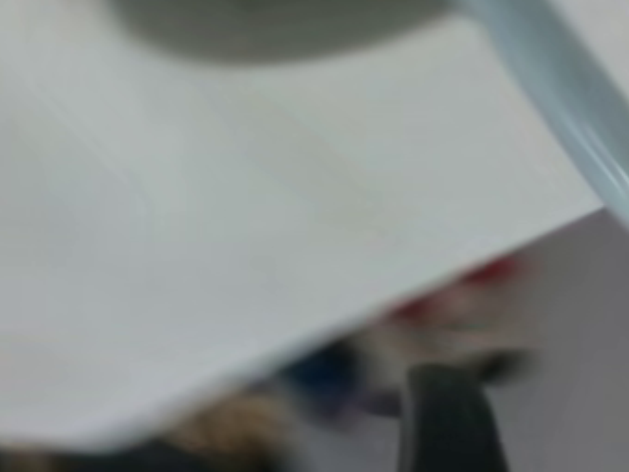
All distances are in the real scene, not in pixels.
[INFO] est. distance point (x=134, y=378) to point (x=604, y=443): 125 centimetres
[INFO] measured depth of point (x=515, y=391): 180 centimetres
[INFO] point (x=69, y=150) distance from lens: 37 centimetres
